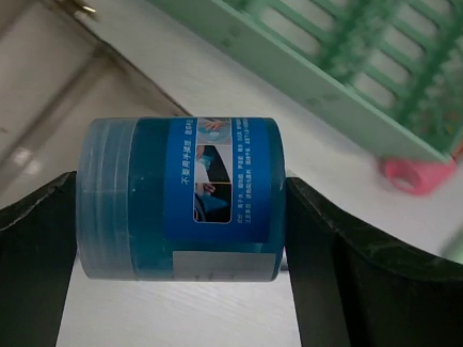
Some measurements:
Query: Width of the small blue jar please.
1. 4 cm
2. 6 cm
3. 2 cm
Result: 2
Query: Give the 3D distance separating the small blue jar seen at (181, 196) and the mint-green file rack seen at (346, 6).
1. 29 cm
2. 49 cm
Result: 1
